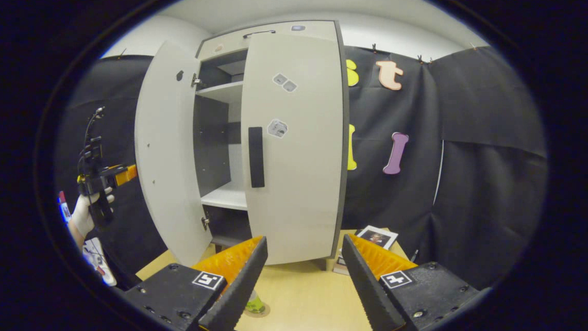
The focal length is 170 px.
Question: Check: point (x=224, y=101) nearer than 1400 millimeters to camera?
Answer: yep

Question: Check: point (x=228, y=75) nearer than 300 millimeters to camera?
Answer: nope

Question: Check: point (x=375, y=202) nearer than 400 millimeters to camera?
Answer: nope

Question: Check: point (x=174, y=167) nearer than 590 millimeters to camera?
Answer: yep

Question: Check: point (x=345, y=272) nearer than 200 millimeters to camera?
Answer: nope

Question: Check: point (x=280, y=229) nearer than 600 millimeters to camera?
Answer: yep

